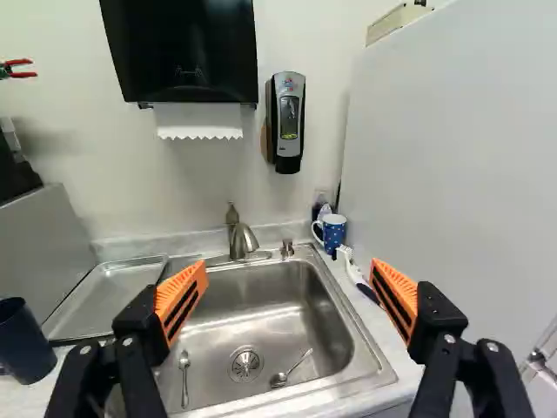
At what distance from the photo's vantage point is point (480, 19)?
0.280 meters

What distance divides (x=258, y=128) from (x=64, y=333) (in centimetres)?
75.6

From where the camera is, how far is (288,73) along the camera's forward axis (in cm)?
55.9

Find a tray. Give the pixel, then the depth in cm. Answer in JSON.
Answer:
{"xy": [114, 292], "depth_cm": 61.0}

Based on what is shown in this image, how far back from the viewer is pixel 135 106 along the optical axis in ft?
1.924

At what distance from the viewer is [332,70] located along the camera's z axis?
643 mm

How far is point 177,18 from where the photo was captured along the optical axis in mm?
376

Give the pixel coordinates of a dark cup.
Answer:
(25, 344)

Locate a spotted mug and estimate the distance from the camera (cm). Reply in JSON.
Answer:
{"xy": [335, 232], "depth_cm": 72.3}

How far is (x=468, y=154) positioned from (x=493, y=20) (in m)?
0.182

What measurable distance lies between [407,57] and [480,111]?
0.217 meters

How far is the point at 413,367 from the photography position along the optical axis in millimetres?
418

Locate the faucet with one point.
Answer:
(239, 239)

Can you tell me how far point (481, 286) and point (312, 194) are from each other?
1.867ft

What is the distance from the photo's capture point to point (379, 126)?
0.527 meters

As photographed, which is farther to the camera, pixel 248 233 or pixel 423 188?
pixel 248 233

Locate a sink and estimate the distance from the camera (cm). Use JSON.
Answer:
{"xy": [262, 305], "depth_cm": 75.7}

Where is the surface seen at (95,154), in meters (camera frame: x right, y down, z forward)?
(-0.572, -0.194, 0.611)

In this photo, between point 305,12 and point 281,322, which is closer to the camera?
point 305,12

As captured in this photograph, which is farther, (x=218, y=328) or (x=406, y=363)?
(x=218, y=328)

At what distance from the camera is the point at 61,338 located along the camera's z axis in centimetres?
46.8

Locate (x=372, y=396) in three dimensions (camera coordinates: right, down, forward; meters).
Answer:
(0.163, 0.330, 0.376)
